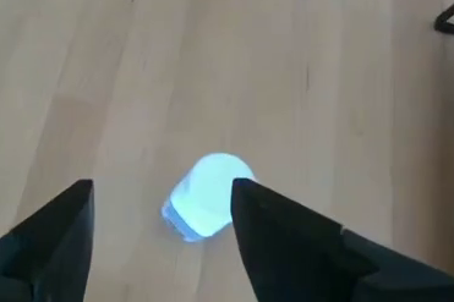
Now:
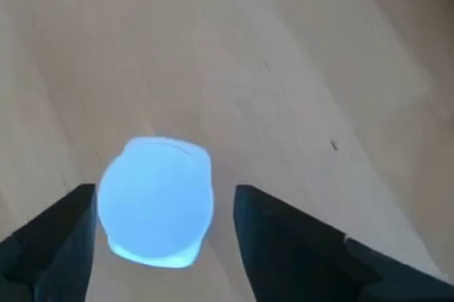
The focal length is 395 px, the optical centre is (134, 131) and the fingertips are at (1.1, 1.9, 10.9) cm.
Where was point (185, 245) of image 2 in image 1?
[216, 224]
